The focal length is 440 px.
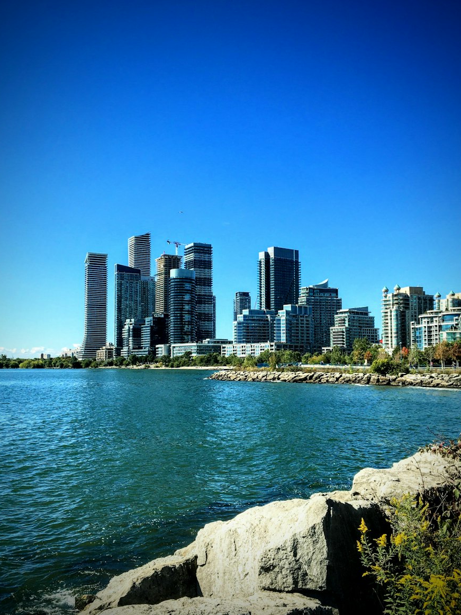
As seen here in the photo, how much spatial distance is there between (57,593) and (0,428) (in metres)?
35.5

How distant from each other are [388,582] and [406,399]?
6847 centimetres

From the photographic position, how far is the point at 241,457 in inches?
1129

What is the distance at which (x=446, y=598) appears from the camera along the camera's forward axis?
20.1 feet

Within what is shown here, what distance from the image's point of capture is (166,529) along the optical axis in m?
16.1

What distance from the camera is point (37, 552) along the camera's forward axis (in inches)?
576

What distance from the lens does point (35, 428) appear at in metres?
43.0

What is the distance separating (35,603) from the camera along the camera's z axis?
11526 millimetres

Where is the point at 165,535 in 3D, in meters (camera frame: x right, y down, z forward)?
(-2.32, 8.16, 15.47)

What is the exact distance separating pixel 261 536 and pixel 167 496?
13.1 meters

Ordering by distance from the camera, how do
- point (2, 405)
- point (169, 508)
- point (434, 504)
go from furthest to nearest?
1. point (2, 405)
2. point (169, 508)
3. point (434, 504)

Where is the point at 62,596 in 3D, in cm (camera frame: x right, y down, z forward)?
(-461, 792, 1182)

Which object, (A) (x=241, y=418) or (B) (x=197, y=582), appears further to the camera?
(A) (x=241, y=418)

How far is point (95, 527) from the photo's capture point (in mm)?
16668

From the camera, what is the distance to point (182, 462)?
27361 millimetres

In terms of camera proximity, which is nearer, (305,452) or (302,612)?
(302,612)

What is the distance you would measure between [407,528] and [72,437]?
35217 mm

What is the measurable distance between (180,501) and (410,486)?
11.3 m

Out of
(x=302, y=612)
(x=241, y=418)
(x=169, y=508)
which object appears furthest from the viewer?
(x=241, y=418)

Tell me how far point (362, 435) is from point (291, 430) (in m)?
6.26

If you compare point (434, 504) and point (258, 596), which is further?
point (434, 504)

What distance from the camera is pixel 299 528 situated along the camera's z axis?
7885mm

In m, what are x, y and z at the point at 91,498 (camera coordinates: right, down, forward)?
(-6.53, 8.99, 20.40)
